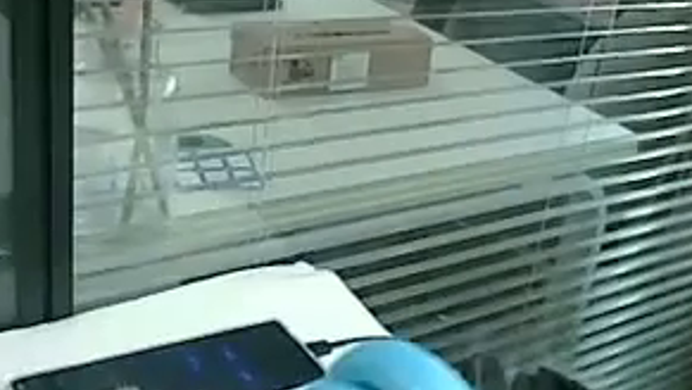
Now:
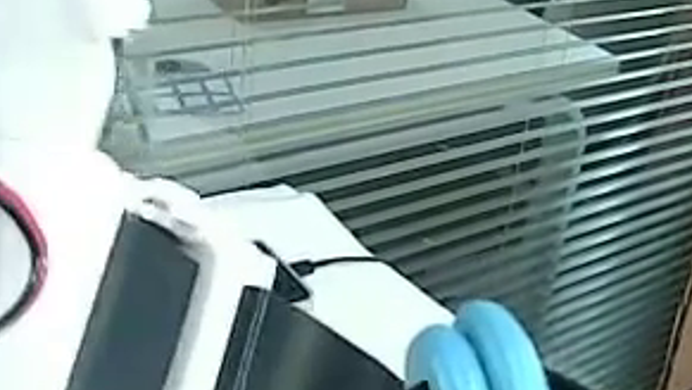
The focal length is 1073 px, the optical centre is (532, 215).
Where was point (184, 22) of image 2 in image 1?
[208, 98]
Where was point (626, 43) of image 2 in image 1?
[647, 122]
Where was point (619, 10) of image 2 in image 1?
[640, 89]
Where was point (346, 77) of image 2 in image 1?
[367, 153]
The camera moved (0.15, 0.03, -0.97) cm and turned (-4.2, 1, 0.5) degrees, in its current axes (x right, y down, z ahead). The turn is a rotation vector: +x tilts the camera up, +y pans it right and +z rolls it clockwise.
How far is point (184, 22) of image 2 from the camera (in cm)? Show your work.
In image 1: (208, 98)
Lens distortion: small
Corrected for the turn = (208, 98) rotated by (4.2, -1, -0.5) degrees = (182, 20)
Shift in x = 182 - 184 = -2 px, too small to triangulate
Estimated depth: about 75.8 cm
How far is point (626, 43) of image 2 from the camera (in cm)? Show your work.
In image 1: (647, 122)
Lens distortion: small
Corrected for the turn = (647, 122) rotated by (4.2, -1, -0.5) degrees = (628, 41)
Shift in x = 628 - 626 = 2 px, too small to triangulate
Estimated depth: about 108.3 cm
